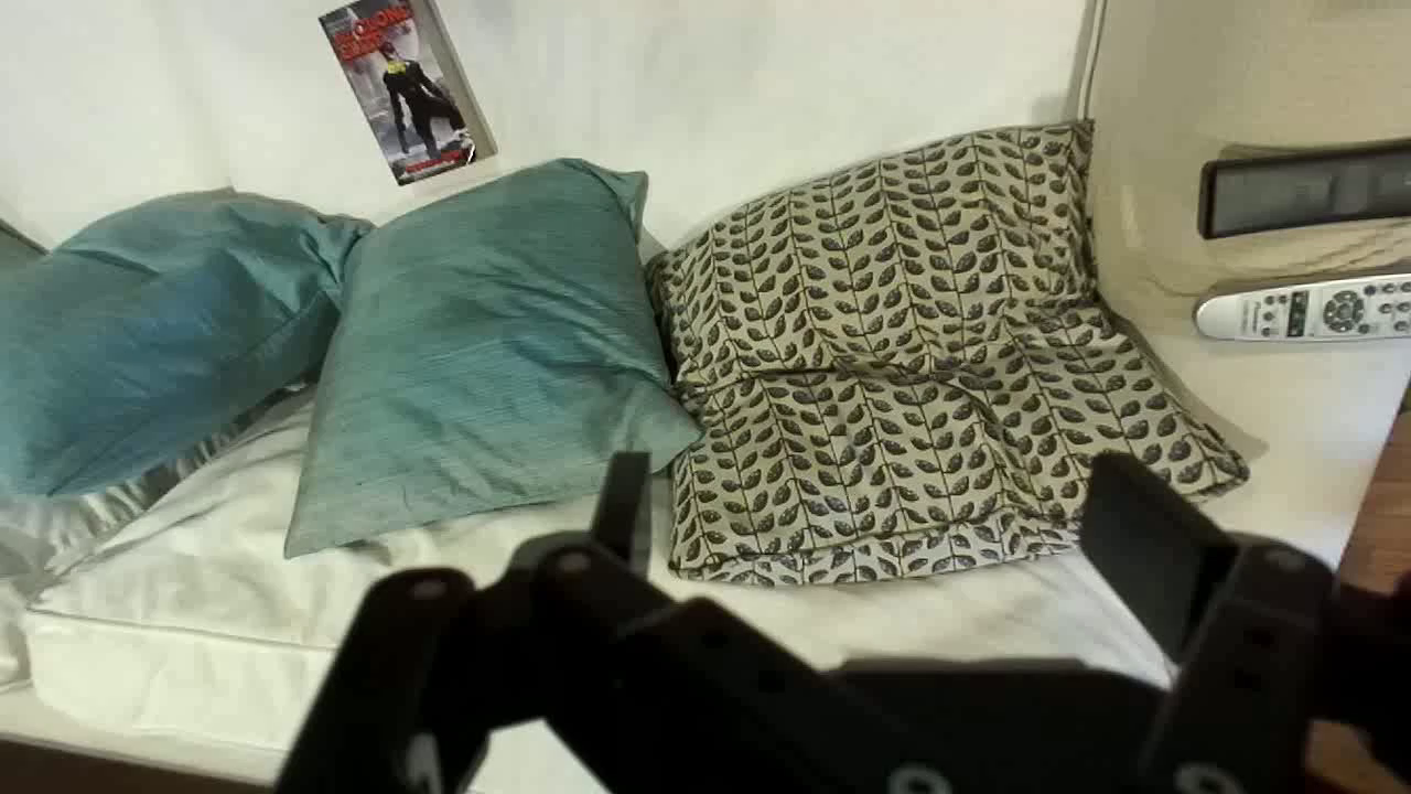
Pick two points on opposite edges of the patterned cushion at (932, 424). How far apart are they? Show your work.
Actual span: about 36.3 cm
Opposite edges: (856, 165), (974, 566)
Apparent span = sqrt((974 - 856)^2 + (566 - 165)^2) = 418 px
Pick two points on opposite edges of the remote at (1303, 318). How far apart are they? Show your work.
Actual span: about 4.2 cm
Opposite edges: (1301, 282), (1305, 340)
Apparent span = sqrt((1305 - 1301)^2 + (340 - 282)^2) = 58 px
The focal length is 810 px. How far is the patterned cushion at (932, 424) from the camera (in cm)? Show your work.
Depth = focal length * actual span / apparent span = 810 * 36.3 / 418 = 70.3 cm
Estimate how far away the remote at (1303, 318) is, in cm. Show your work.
Depth = focal length * actual span / apparent span = 810 * 4.2 / 58 = 58.7 cm
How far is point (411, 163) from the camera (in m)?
0.728
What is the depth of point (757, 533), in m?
0.682
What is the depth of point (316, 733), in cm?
8.4
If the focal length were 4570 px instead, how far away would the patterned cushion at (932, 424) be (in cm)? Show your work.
Depth = focal length * actual span / apparent span = 4570 * 36.3 / 418 = 396.9 cm
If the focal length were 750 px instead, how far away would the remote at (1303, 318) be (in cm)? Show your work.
Depth = focal length * actual span / apparent span = 750 * 4.2 / 58 = 54.3 cm
